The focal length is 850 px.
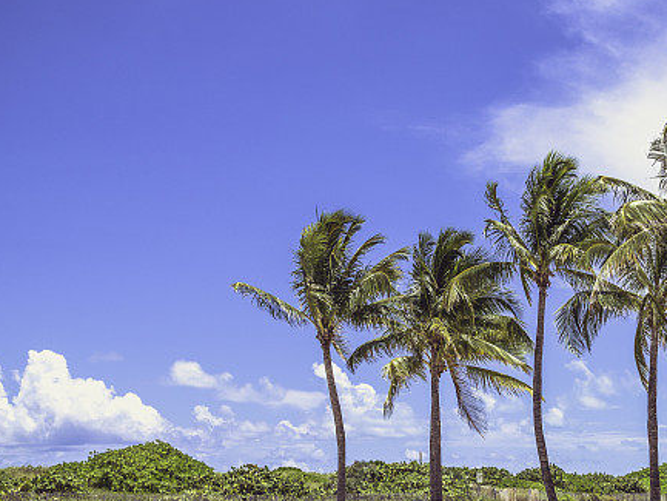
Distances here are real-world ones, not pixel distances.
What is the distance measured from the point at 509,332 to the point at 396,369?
4.18 m

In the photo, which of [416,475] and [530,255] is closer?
[530,255]

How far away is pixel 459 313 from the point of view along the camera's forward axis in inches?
1101

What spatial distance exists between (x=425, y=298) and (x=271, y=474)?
19871 mm

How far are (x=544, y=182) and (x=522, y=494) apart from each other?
3907 cm

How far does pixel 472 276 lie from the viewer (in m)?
26.2

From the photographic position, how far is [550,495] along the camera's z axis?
2542 centimetres

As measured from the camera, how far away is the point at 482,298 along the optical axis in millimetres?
28456

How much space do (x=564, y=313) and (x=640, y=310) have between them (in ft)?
8.69

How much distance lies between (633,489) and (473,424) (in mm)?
45083

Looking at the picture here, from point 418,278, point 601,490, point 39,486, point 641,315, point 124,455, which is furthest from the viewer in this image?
point 601,490

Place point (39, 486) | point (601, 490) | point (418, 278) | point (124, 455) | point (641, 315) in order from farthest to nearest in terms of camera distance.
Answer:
point (601, 490)
point (124, 455)
point (39, 486)
point (418, 278)
point (641, 315)

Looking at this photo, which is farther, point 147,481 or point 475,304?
point 147,481

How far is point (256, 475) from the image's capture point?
4395 centimetres

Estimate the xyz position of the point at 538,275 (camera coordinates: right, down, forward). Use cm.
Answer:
(606, 73, 2464)

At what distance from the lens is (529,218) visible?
82.7ft

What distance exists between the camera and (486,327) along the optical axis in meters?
28.2

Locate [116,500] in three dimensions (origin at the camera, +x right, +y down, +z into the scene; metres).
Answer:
(-9.32, 10.81, 37.74)

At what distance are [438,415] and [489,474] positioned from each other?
138ft

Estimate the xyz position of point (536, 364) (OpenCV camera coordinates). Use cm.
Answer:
(605, 339, 2479)

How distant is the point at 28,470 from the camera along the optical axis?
184 ft

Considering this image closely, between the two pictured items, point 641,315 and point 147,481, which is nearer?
point 641,315

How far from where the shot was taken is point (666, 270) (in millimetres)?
22367
